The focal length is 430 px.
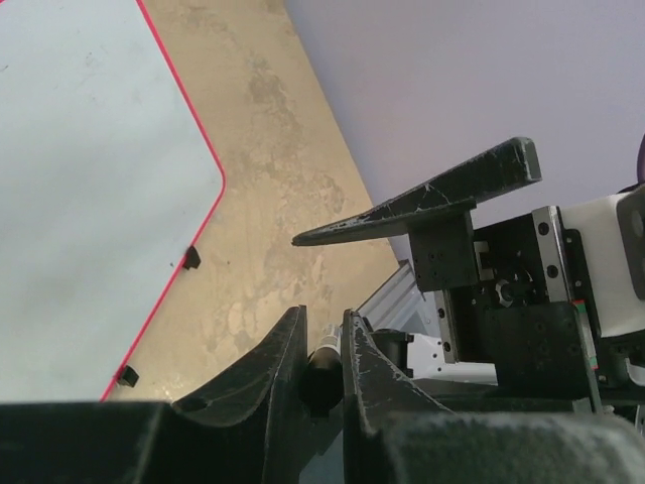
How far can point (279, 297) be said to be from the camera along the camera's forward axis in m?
0.652

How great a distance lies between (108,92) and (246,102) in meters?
0.326

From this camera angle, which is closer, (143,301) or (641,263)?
(641,263)

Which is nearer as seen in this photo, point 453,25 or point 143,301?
point 143,301

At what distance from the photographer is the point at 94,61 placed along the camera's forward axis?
14.37 inches

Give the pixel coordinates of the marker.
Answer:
(323,368)

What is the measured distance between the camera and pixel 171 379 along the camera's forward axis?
51.2 cm

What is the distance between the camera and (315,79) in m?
0.833

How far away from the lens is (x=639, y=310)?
164 mm

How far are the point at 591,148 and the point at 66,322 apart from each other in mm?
702

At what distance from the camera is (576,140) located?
24.95 inches

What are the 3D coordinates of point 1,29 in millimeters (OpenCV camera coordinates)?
(-211, -140, 297)

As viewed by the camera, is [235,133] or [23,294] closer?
[23,294]

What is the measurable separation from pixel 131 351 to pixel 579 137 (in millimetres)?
670

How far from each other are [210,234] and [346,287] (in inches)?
10.72

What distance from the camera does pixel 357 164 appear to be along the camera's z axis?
0.875m

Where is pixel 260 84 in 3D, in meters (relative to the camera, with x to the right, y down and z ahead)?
(-0.101, -0.260, 0.721)

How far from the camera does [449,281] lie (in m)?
0.237
